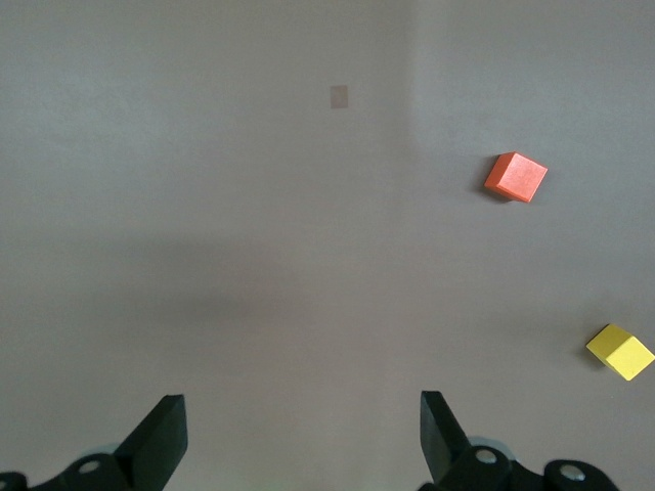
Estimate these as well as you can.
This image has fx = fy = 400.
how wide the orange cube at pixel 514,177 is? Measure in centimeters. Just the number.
6.2
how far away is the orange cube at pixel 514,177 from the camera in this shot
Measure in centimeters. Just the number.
50.5
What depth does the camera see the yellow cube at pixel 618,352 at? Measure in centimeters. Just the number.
54.3
